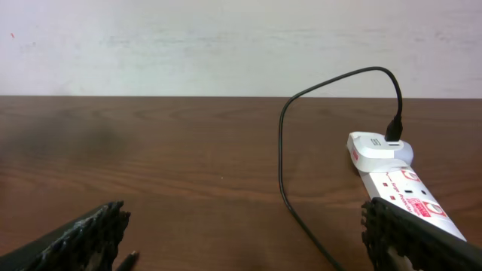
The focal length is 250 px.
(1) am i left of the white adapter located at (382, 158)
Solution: yes
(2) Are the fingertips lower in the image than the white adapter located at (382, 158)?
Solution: Yes.
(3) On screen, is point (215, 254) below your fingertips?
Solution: Yes.
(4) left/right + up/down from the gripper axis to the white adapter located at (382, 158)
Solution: 0.180 metres to the right, 0.084 metres down.
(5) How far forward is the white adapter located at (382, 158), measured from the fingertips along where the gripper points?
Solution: Approx. 0.197 metres.
